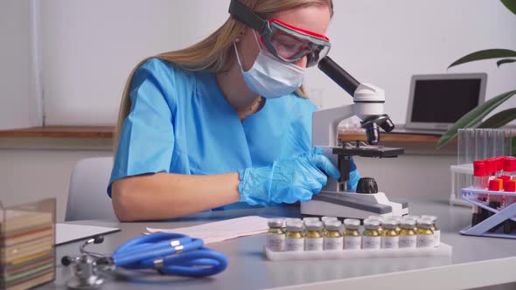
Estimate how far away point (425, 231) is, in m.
1.061
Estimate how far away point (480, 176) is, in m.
1.267
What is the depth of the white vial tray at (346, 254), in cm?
104.2
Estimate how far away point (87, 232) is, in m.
1.239
